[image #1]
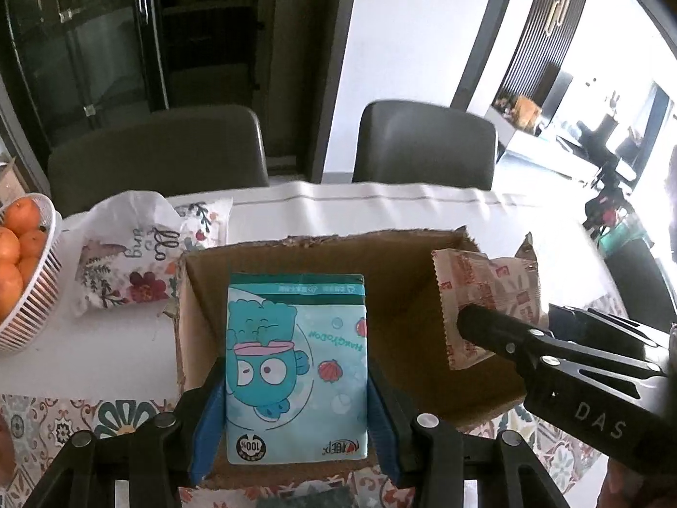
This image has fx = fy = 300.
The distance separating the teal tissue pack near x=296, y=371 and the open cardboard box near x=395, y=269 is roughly 7 in.
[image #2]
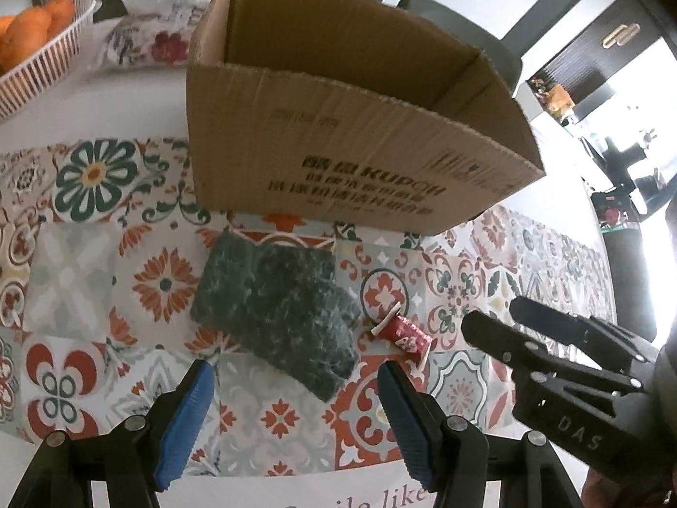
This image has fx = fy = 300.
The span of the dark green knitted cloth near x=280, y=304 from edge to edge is 5 in.
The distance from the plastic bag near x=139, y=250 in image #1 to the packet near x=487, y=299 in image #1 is 13 in.
